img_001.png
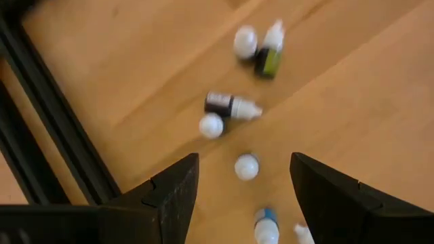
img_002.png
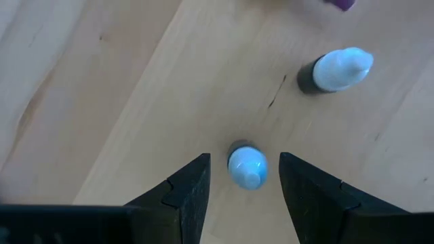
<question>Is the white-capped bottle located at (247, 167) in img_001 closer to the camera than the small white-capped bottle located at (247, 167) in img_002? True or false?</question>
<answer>false</answer>
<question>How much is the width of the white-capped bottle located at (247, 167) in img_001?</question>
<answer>around 0.8 in</answer>
